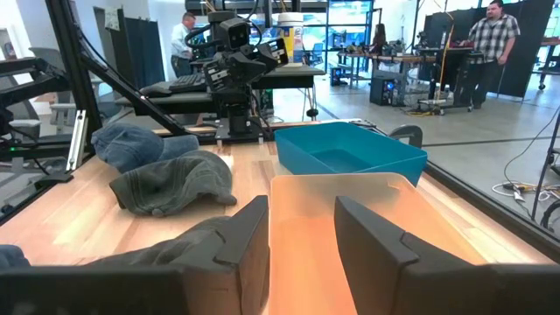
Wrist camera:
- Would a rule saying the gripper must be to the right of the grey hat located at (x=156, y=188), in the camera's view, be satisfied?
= yes
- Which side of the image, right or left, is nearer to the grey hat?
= left
